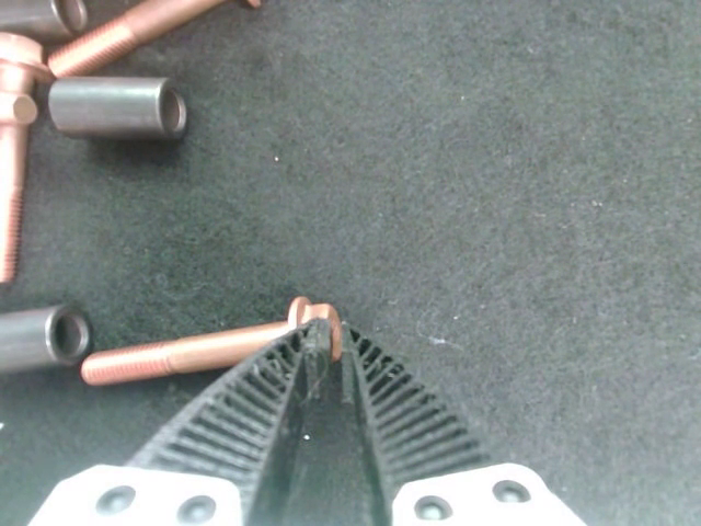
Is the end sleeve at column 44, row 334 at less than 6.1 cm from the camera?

No.

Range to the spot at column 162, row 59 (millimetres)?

165 mm.

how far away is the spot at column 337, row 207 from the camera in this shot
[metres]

0.150 m.

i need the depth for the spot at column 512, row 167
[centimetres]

14.3 cm.

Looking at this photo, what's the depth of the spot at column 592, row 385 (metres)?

0.133 m.

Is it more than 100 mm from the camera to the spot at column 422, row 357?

Yes.

